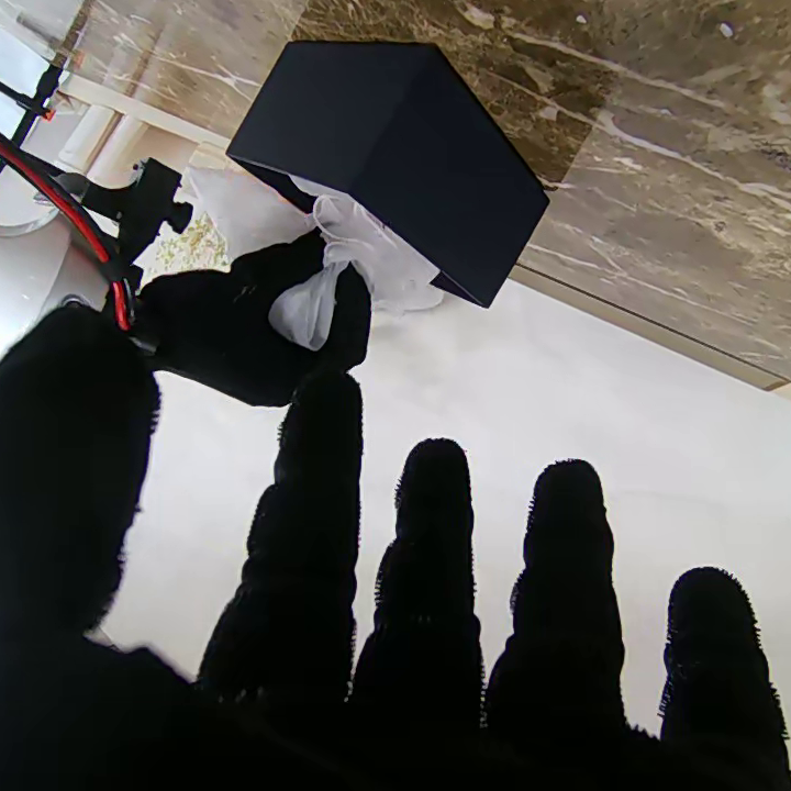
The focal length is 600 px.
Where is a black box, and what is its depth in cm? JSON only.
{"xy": [367, 122], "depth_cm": 27.0}
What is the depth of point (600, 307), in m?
0.56
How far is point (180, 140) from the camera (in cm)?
84.9
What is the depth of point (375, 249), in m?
0.34
